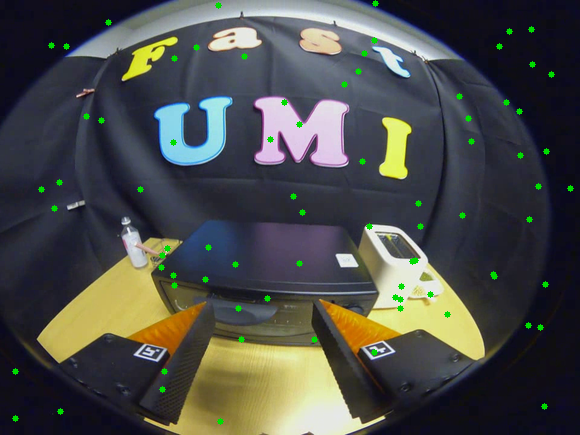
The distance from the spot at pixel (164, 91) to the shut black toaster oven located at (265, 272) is 0.875 m.
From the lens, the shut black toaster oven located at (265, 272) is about 0.253 m away.
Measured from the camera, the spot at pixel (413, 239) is 0.915 m away.
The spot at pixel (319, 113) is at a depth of 0.663 m.
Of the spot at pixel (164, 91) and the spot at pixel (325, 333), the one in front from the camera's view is the spot at pixel (325, 333).
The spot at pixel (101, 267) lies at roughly 0.586 m from the camera.
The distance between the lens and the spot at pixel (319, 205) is 0.783 m.
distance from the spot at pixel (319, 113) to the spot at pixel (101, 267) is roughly 1.246 m
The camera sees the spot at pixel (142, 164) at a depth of 0.608 m.
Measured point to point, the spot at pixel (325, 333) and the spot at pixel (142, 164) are 0.862 m apart.
